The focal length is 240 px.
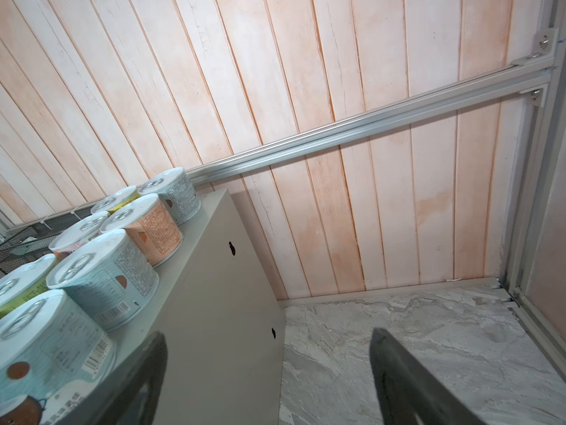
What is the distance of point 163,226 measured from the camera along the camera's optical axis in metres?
0.280

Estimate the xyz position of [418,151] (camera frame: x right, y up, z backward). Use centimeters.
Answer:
(24.2, 10.3, -44.7)

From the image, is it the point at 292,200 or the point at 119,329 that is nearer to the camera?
the point at 119,329

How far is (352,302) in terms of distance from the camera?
57.5 cm

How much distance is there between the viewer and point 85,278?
7.43 inches

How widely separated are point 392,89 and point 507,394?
1.532 feet

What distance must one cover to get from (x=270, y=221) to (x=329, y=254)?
0.536 ft

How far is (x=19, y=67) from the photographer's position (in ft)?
1.418

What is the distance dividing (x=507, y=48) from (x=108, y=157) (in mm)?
741

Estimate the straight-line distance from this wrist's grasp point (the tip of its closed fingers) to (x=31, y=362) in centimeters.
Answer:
15.6

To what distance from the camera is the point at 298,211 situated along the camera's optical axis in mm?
536

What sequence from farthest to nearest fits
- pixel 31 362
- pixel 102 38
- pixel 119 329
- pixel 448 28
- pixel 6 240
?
pixel 6 240, pixel 102 38, pixel 448 28, pixel 119 329, pixel 31 362

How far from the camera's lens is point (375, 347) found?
93mm

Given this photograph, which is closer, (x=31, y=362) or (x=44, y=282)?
(x=31, y=362)

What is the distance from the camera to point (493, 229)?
50.8 centimetres

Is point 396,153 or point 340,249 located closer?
point 396,153

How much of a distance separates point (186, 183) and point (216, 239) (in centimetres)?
9.4

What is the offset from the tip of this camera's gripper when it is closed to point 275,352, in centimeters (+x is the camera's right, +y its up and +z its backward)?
(-0.8, -21.5, -38.8)

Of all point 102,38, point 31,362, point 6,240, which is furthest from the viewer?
point 6,240

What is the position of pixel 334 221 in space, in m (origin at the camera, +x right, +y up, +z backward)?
(0.112, -0.018, -0.538)

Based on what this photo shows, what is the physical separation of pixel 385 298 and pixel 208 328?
42.7 cm

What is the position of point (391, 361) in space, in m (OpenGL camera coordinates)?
(0.035, -0.046, -0.082)

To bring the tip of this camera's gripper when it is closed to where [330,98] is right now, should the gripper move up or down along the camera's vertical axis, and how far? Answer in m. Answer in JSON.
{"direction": "up", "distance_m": 0.234}

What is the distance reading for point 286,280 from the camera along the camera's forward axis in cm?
63.6

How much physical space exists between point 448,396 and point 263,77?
17.43 inches

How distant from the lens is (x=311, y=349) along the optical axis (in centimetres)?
51.5

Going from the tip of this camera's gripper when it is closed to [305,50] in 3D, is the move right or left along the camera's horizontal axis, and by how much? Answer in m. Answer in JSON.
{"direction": "right", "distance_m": 0.044}
